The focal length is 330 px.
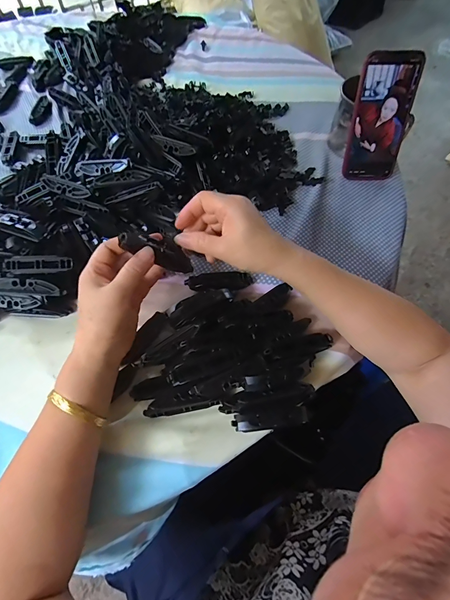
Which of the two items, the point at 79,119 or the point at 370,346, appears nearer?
the point at 370,346

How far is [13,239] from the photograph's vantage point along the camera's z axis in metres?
0.413

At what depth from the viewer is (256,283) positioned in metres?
0.414

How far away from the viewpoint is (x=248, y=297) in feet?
1.331

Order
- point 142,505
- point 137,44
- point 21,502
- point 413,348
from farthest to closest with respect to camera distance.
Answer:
point 137,44 → point 413,348 → point 142,505 → point 21,502

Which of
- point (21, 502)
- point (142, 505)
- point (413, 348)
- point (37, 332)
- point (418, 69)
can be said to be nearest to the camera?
point (21, 502)

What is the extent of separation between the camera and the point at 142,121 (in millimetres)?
503

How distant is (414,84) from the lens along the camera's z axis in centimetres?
44.0

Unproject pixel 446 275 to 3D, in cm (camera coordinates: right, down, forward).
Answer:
(93.6, -10.3, 139.5)

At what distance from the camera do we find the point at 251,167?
20.20 inches

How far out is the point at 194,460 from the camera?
318 millimetres

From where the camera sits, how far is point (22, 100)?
0.652 metres

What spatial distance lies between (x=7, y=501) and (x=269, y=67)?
821 mm

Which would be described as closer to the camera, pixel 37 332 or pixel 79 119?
pixel 37 332

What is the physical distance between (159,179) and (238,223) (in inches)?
6.37

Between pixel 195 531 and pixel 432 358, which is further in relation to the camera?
pixel 195 531

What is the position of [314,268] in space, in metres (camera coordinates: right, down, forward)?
(0.088, -0.032, 0.326)

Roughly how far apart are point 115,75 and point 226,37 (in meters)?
0.320

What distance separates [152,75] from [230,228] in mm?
571

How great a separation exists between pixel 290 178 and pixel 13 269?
1.297ft

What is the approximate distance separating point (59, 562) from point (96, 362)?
151mm

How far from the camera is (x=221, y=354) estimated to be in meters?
0.338

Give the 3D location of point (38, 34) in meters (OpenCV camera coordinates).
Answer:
(-0.450, -0.641, 0.798)
